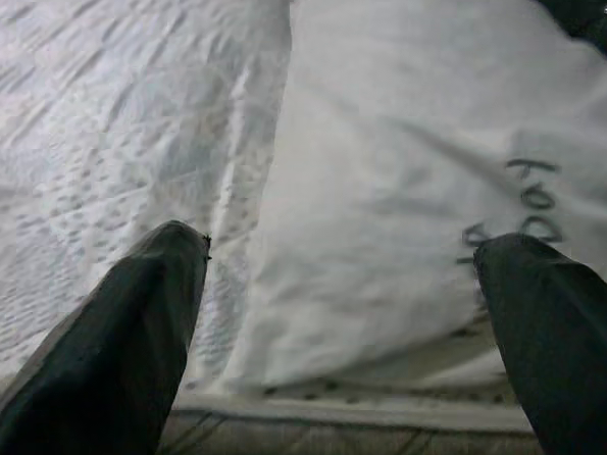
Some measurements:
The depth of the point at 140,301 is 6.7 centimeters.
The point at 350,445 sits 27.4 centimeters from the camera.
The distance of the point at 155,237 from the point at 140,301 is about 2.2 centimeters.
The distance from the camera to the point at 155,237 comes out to 8.7 centimeters.
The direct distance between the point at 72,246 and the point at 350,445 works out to 26.2 centimeters.
